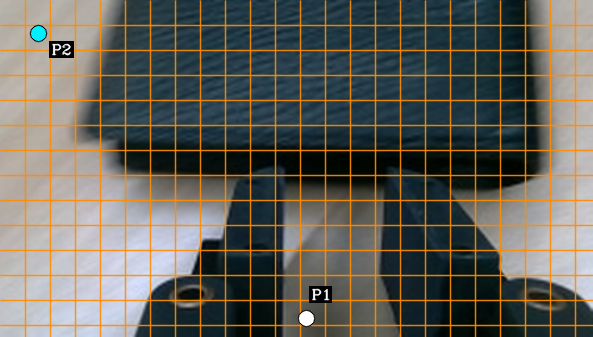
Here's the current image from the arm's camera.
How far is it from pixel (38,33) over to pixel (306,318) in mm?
109 millimetres
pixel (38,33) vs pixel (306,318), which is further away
pixel (38,33)
